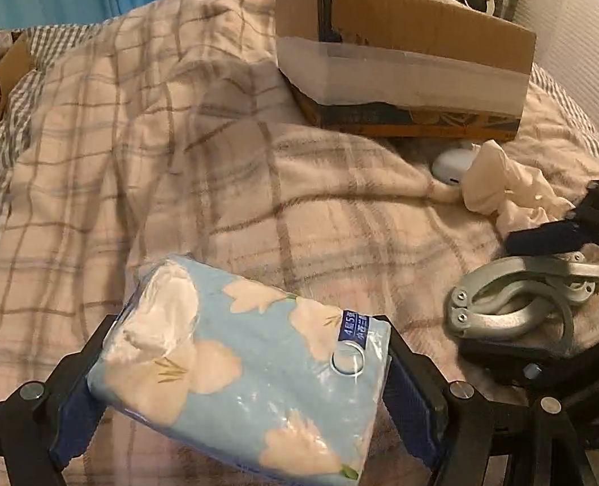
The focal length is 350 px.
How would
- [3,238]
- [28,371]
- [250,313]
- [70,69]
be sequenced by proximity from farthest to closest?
[70,69]
[3,238]
[28,371]
[250,313]

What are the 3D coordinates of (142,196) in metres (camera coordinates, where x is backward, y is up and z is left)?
(-0.256, 0.037, 0.125)

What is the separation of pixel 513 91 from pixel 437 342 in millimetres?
242

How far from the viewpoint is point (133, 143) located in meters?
0.28

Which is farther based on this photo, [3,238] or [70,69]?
[70,69]

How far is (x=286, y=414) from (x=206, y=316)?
0.109 feet

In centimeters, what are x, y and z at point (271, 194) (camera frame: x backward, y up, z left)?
(-20.4, 2.9, 1.6)

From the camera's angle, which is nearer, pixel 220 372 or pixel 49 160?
pixel 220 372

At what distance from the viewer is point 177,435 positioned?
0.07 m

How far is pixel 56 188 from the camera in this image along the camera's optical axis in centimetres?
29.3

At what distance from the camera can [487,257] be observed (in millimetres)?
191

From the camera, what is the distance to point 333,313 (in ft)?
0.32

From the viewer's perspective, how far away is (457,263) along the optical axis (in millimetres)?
183

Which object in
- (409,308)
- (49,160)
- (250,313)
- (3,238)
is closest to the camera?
(250,313)

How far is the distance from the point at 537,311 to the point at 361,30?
0.650 ft

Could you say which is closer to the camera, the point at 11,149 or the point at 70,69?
the point at 11,149

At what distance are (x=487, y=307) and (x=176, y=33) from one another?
447 millimetres

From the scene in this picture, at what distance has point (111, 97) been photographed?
14.54 inches

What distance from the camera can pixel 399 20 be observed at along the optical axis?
0.634ft

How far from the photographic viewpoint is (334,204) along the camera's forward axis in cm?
19.8

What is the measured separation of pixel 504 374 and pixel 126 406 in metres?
0.16

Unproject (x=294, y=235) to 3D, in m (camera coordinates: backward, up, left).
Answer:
(-0.183, 0.004, 0.002)

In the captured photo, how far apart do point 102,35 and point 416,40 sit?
463mm
